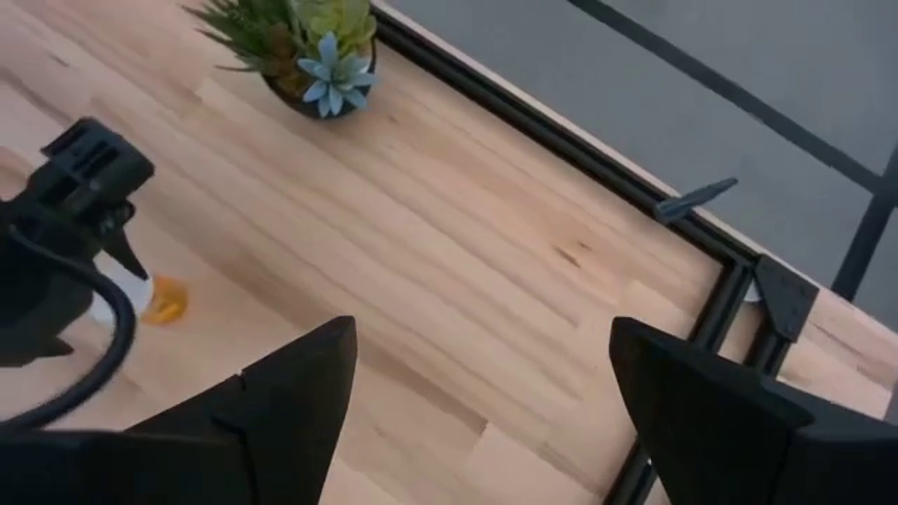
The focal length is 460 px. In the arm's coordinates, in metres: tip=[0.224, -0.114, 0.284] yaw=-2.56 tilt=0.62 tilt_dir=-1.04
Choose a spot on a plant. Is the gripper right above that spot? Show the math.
Plant: at (341, 75)
Where the gripper would land: (443, 368)
Offset right in the image: about -0.086 m
Offset up in the image: about 0.223 m
Image right, in the arm's axes = (cos(yaw), sin(yaw)) = (cos(-2.56), sin(-2.56)) = (-0.836, -0.549)
Image up, in the arm's axes = (-sin(yaw), cos(yaw)) = (0.549, -0.836)
Move = offset right * image right + offset up * image up = -0.086 * (-0.836, -0.549) + 0.223 * (0.549, -0.836) = (0.194, -0.139) m
Goal = tip + move = (0.224, -0.114) + (0.194, -0.139) = (0.418, -0.253) m
Length of the move = sqrt(0.194^2 + (-0.139)^2) = 0.239 m
Lined up (within 0.02 m)? 0.239 >= 0.02, so no
